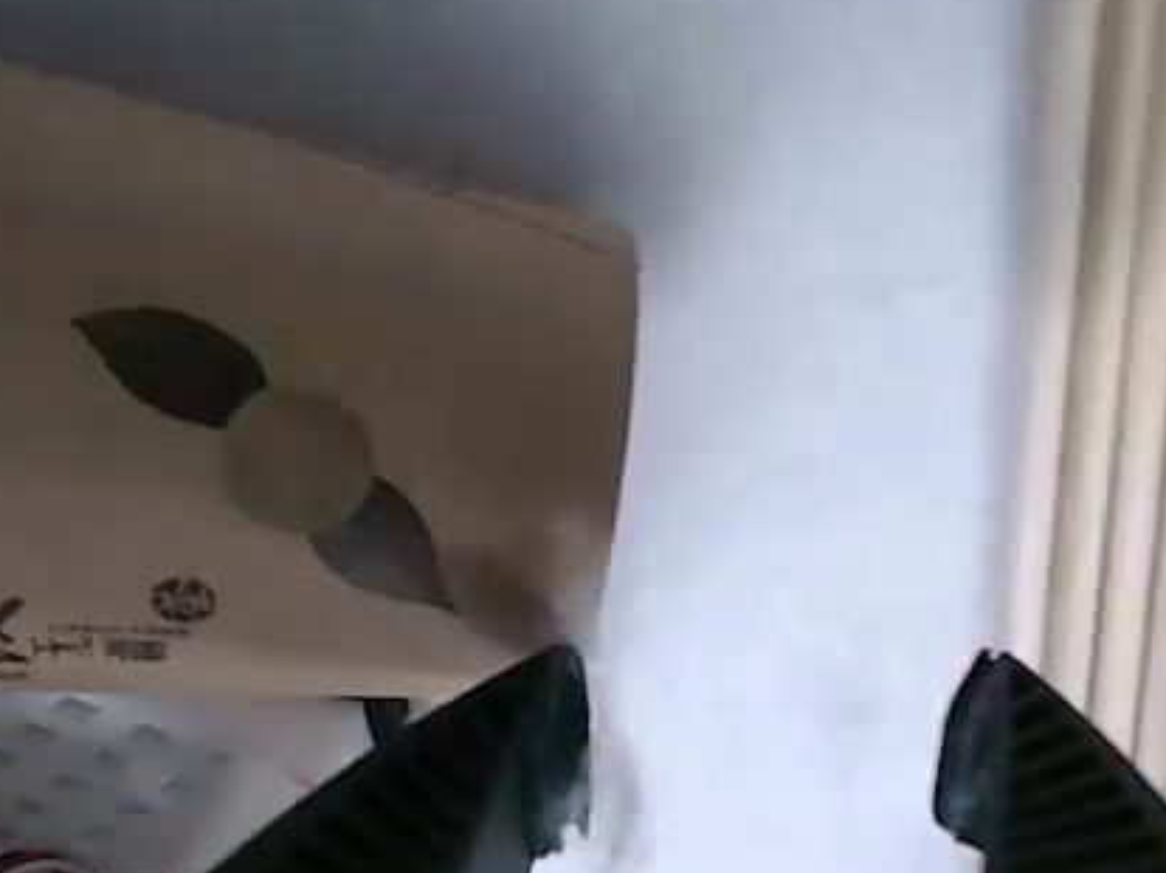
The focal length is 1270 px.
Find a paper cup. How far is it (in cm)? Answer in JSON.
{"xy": [133, 387], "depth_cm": 11.2}
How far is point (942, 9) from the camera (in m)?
0.141
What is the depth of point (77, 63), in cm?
15.2
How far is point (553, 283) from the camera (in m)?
0.131
